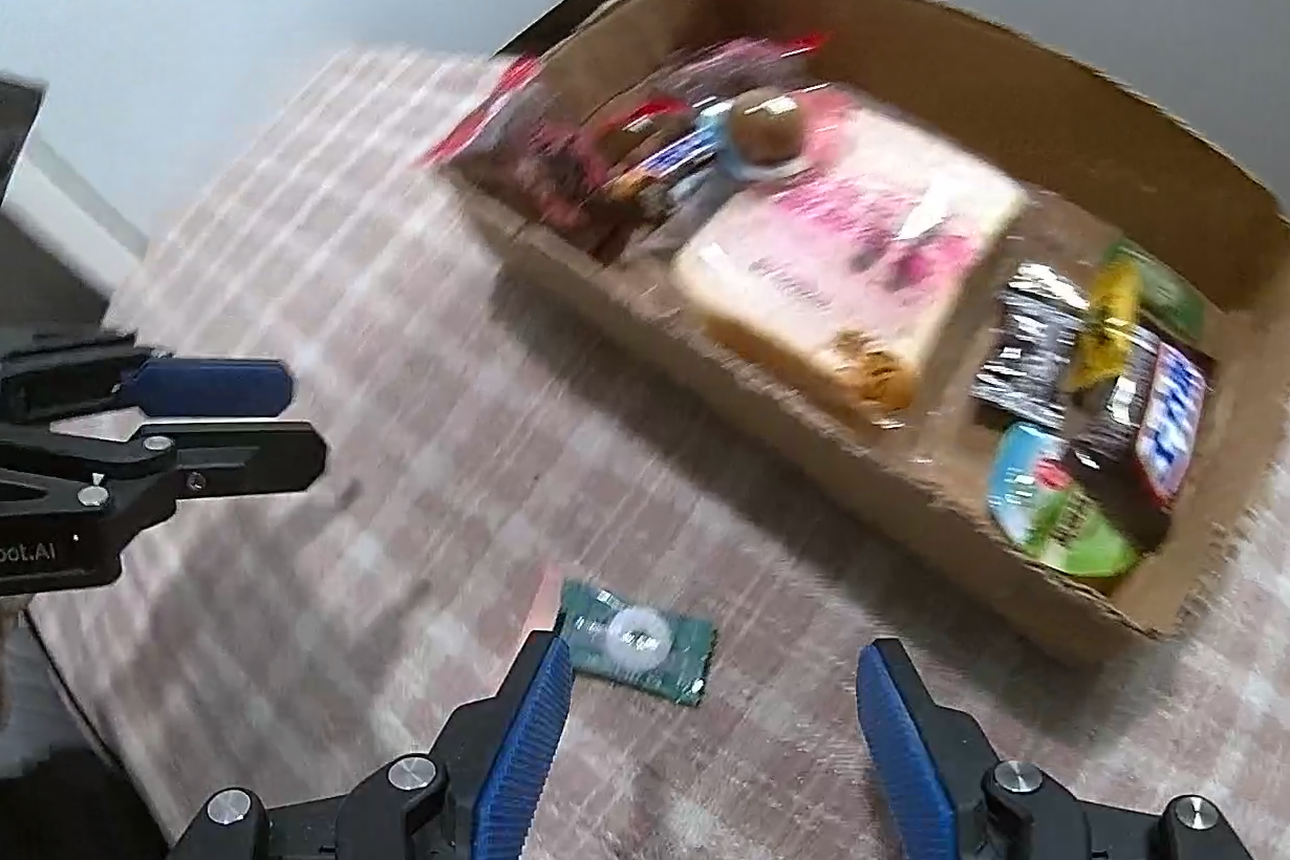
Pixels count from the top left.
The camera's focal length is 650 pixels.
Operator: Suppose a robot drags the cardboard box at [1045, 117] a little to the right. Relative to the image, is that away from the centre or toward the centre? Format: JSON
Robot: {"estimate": "away from the centre"}
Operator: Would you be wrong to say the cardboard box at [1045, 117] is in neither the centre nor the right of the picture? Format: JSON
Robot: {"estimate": "yes"}
